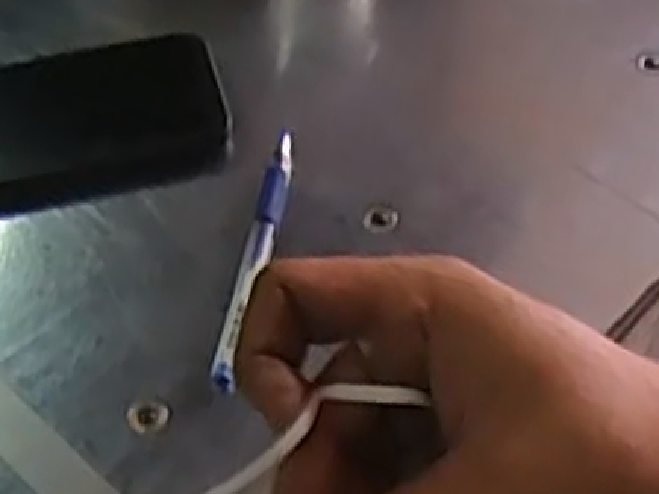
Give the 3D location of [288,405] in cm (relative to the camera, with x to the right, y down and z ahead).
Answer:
(-1.1, 4.1, 30.8)

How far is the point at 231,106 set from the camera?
1.825ft

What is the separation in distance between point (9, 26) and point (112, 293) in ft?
0.579

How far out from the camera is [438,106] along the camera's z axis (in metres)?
0.561

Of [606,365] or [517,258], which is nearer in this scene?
[606,365]

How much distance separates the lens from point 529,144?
544mm

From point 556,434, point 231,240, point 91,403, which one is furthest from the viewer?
point 231,240

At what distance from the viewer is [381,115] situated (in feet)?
1.845

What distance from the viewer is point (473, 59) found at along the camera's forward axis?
58.2cm

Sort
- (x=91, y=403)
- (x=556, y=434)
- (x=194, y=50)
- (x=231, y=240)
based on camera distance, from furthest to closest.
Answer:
(x=194, y=50), (x=231, y=240), (x=91, y=403), (x=556, y=434)

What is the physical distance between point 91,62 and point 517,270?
0.743 ft

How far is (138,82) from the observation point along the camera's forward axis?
0.557 meters

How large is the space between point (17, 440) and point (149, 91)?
7.20 inches

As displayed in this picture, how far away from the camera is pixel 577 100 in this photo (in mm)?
567

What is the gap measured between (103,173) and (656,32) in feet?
0.943

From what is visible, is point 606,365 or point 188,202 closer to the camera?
point 606,365

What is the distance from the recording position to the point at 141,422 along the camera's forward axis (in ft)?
1.514

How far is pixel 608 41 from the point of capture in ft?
1.949

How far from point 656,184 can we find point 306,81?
6.84 inches

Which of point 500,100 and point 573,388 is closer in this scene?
point 573,388

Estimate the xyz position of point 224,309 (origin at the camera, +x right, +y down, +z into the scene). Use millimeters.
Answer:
(-44, 27, 495)

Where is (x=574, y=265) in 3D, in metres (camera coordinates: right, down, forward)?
(0.108, 0.008, 0.520)

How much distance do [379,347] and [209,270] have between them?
0.637 feet
